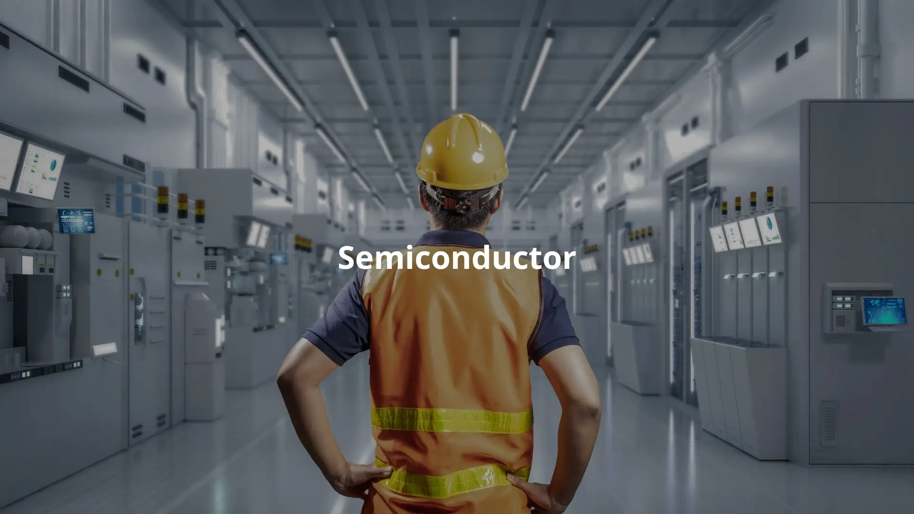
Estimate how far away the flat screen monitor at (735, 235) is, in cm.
654.3
